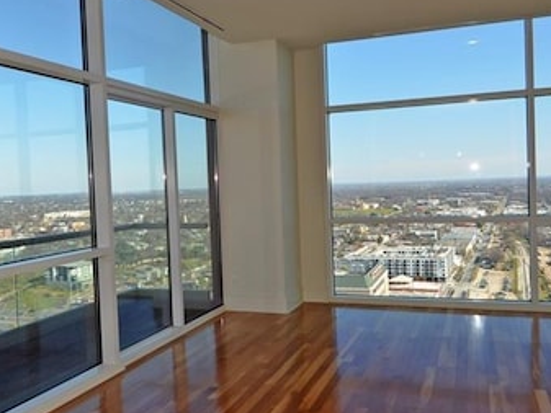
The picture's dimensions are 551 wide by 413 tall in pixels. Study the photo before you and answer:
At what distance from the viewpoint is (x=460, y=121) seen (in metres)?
6.09

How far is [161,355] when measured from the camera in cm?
468

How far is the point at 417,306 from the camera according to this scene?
6.15 metres

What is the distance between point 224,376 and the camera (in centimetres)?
411

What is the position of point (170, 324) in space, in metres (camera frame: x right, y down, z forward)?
(-1.00, 1.12, 5.30)

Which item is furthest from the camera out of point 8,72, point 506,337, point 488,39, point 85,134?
point 488,39

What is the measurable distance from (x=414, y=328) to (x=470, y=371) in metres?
1.21

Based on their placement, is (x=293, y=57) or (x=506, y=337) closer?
(x=506, y=337)

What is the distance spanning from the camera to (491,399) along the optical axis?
11.7 ft

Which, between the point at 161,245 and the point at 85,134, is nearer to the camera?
the point at 85,134

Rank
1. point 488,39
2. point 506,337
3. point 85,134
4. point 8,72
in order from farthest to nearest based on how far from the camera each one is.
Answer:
point 488,39
point 506,337
point 85,134
point 8,72

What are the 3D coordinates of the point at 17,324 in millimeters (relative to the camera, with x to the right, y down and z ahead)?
(-1673, 759, 3555)

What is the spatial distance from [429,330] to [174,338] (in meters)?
2.36

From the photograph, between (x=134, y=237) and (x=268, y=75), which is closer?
(x=134, y=237)

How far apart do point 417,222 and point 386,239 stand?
400 millimetres

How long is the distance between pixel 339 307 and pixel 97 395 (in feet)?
10.3

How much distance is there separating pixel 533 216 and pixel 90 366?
4544 millimetres

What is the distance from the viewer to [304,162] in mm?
6592

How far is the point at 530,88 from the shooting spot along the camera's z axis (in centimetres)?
578

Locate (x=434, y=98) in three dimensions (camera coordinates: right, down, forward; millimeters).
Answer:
(1735, -1188, 6106)

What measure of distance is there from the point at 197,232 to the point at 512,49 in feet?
12.5

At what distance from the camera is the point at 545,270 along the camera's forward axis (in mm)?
5857

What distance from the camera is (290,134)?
21.1ft
